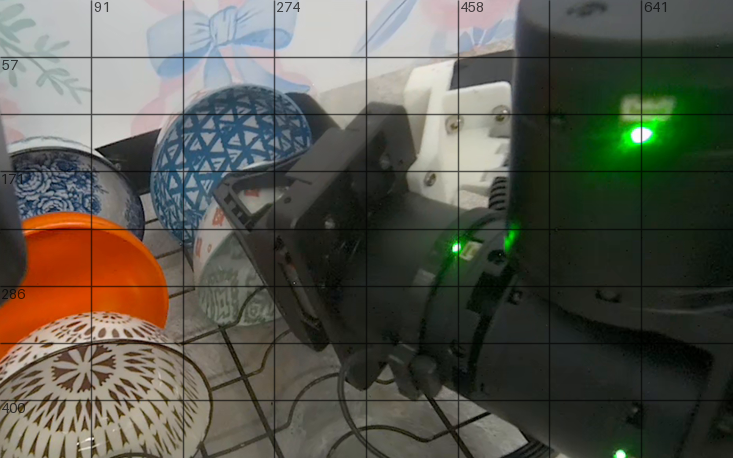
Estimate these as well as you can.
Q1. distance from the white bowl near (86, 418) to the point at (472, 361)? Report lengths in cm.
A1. 20.5

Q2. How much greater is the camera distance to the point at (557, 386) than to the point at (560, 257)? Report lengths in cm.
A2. 2.4

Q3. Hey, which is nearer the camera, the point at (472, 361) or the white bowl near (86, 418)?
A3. point at (472, 361)

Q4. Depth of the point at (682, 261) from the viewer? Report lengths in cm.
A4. 12.2

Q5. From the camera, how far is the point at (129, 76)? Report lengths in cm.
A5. 44.3

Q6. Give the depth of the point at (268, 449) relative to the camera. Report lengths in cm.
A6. 29.5

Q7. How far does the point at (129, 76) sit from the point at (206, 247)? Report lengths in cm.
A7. 22.5

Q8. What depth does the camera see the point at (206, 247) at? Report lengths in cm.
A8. 30.8

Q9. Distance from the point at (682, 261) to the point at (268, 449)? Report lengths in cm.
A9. 23.6

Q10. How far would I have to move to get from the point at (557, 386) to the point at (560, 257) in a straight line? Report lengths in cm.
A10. 4.2

